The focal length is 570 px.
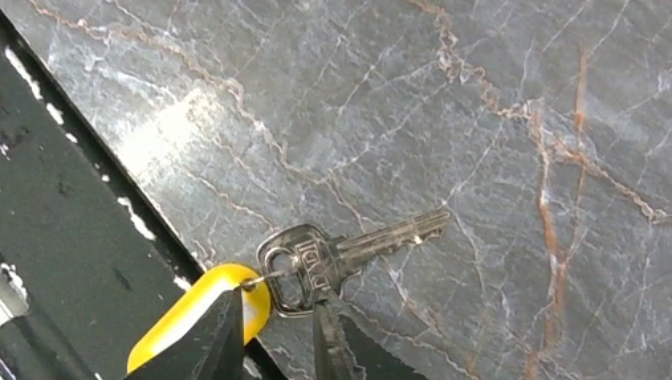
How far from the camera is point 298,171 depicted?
0.160 m

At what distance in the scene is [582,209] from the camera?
16.1 cm

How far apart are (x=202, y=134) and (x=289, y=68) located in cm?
3.0

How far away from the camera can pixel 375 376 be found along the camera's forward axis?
0.287 feet

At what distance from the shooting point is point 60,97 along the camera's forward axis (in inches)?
6.31

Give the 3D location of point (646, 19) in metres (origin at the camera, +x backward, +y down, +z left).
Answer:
(-0.163, -0.045, -0.081)

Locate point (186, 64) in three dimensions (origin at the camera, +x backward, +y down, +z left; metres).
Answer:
(-0.161, -0.035, 0.042)

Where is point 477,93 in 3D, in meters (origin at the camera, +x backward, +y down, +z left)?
(-0.161, -0.026, -0.038)

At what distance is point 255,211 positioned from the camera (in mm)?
159

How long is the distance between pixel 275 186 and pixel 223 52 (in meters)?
0.040

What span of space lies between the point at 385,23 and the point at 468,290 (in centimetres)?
7.7

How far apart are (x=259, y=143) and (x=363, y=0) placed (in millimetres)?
48

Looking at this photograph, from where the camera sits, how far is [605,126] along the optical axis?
0.530ft

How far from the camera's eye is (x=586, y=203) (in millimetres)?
161

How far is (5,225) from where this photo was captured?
0.157 meters

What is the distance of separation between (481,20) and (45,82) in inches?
4.84

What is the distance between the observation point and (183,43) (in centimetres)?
16.1

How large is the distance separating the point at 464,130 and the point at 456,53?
21 mm
